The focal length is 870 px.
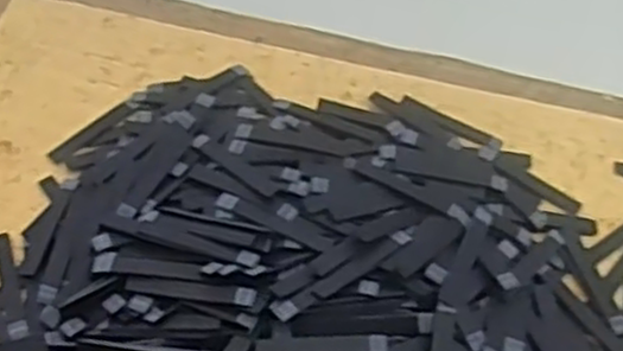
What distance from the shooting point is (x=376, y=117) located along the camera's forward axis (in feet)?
1.612

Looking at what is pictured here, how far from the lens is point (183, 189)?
0.440 meters

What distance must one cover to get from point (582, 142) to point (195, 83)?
8.73 inches

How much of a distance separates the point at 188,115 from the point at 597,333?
23.6 centimetres

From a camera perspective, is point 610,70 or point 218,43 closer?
point 218,43

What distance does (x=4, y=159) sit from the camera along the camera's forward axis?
0.462 meters

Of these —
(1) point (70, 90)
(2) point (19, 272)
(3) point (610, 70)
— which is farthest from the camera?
(3) point (610, 70)

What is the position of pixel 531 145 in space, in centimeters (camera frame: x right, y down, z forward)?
(12.2, -1.6, 49.7)

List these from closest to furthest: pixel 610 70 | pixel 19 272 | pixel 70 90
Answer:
pixel 19 272, pixel 70 90, pixel 610 70

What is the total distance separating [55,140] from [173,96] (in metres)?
0.070

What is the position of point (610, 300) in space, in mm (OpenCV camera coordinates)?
(149, 63, 443)

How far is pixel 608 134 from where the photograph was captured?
0.512 m

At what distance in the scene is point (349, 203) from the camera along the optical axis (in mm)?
440

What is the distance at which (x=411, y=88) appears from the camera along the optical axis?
512 mm

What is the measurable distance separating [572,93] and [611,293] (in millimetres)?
134

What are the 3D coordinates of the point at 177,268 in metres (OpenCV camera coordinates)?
(-0.064, 0.044, 0.408)

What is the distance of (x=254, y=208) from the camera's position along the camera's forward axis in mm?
429

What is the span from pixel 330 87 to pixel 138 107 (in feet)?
0.363

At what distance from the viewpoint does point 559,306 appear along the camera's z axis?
43.4 cm

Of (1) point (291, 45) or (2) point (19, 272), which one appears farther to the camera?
(1) point (291, 45)

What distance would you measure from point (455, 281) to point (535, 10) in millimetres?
310

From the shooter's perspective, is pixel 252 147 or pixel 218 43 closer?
pixel 252 147

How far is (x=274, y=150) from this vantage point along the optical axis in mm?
460
